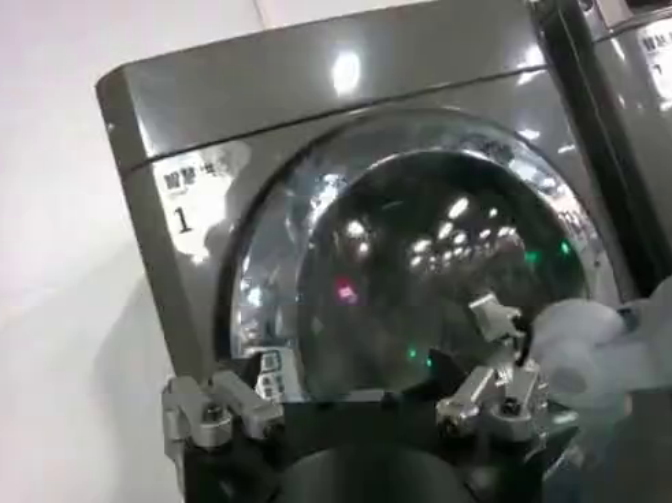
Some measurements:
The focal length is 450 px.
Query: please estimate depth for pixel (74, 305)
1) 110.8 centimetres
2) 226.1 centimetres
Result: 1)
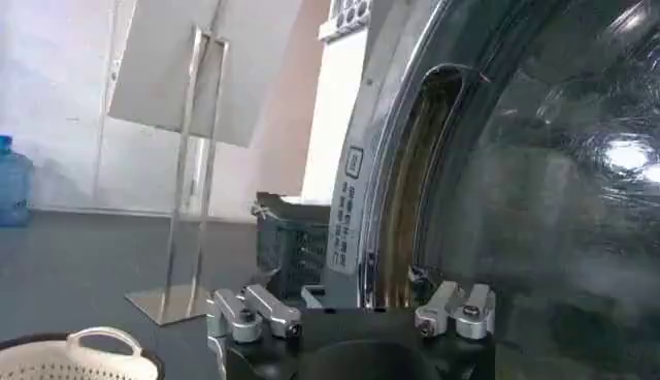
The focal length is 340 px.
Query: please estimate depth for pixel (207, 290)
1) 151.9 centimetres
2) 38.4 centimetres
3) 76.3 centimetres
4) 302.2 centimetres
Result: 1)
